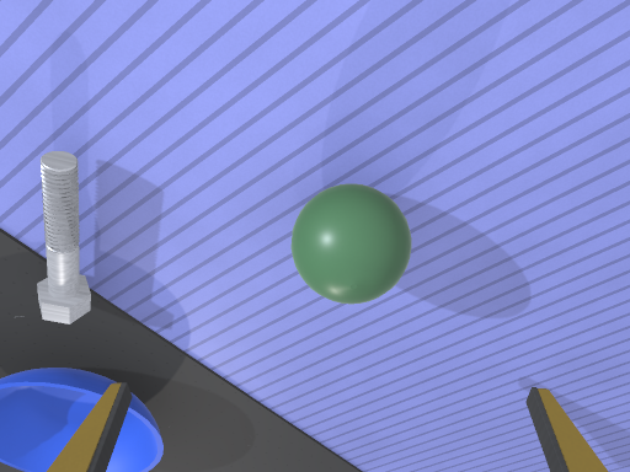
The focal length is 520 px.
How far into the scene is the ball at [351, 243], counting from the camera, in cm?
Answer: approximately 16.4 centimeters
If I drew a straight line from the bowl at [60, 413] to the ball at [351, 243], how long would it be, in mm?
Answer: approximately 221 millimeters
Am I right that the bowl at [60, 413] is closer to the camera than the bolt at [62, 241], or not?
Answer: no
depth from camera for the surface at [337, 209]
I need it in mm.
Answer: approximately 168 millimeters
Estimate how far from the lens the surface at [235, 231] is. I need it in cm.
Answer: approximately 21.0 centimeters
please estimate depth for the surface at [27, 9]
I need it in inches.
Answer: approximately 6.1 inches
